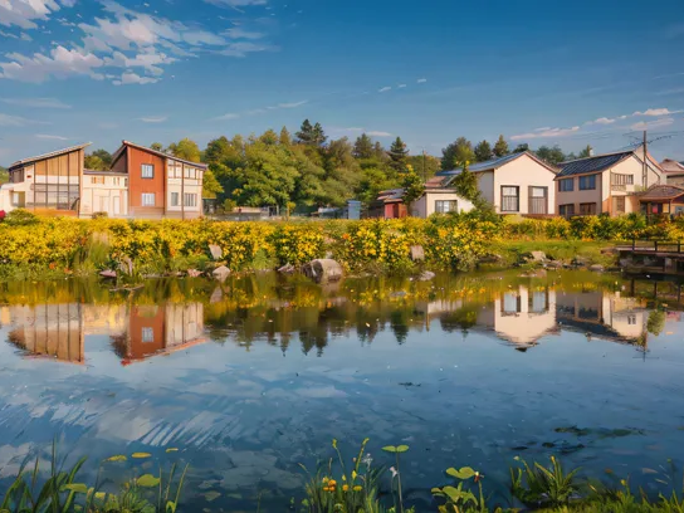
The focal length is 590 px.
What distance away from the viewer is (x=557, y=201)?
219ft

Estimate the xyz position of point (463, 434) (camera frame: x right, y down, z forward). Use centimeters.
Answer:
(144, 213, 723)

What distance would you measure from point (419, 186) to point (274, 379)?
4698 cm

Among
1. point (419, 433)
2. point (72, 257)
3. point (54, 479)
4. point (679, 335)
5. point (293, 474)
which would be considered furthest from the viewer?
point (72, 257)

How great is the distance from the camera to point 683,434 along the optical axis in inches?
294

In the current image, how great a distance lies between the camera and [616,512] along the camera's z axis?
5.19m

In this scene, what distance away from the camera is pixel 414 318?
15499mm

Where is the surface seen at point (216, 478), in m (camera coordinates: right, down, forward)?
(-1.26, 2.23, 5.88)

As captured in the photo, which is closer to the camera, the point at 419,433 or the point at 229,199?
the point at 419,433

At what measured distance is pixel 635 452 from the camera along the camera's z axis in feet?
22.6

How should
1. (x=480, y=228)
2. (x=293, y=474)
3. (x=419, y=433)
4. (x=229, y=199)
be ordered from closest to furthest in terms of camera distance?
(x=293, y=474) → (x=419, y=433) → (x=480, y=228) → (x=229, y=199)

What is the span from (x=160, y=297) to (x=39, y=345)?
7.08m

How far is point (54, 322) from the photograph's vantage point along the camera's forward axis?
44.9ft

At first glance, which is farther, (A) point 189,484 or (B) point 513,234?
(B) point 513,234

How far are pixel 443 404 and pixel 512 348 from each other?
13.8 ft

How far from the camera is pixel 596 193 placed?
61471 millimetres

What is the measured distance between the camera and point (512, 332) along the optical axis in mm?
13895

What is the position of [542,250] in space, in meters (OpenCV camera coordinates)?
(11.51, -0.32, 35.27)

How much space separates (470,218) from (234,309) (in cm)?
2275

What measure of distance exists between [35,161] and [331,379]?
53.4m

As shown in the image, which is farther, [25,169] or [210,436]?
[25,169]

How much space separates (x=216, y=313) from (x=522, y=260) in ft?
74.7

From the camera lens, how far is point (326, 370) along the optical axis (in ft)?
32.8
